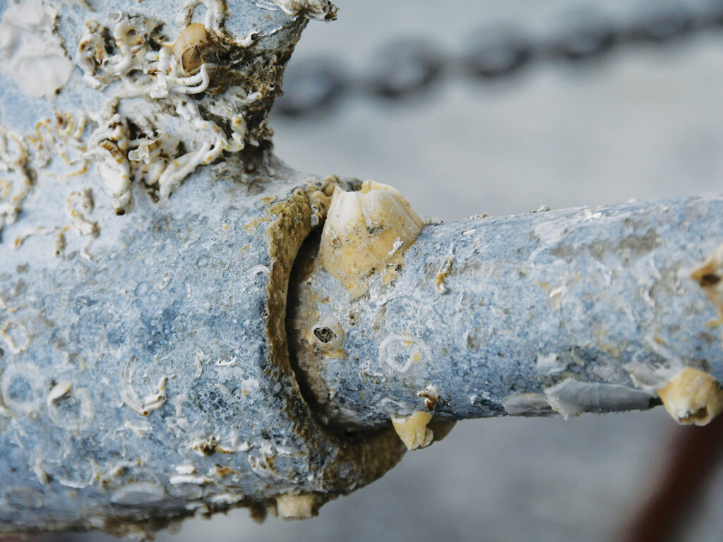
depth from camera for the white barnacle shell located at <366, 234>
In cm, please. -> 19.2
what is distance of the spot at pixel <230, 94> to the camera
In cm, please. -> 20.6
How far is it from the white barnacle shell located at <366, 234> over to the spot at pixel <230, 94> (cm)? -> 3.7
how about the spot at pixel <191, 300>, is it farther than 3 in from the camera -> yes
